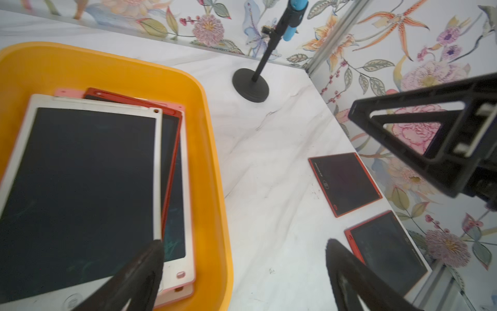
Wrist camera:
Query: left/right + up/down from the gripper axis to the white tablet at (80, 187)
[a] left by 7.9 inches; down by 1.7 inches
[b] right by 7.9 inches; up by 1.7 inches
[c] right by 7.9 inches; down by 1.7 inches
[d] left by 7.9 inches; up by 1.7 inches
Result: [a] left by 7.9 inches; down by 1.7 inches
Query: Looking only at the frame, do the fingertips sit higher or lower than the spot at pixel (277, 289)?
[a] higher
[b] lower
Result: [a] higher
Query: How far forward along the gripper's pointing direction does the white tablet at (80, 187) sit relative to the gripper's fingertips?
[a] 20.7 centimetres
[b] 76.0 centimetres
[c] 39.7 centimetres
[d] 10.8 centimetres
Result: [d] 10.8 centimetres
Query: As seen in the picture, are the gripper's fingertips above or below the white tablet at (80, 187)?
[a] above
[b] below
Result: [b] below
